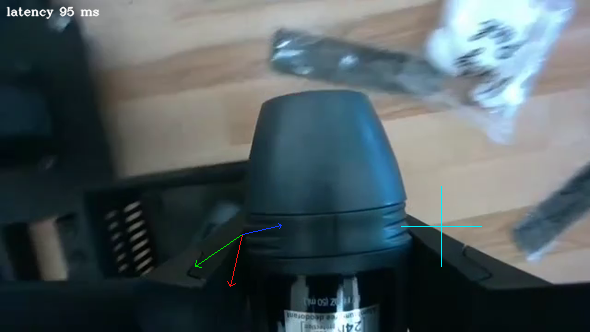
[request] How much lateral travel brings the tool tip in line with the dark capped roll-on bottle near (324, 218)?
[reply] 4 mm left
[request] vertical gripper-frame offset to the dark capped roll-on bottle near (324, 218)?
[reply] 20 mm up
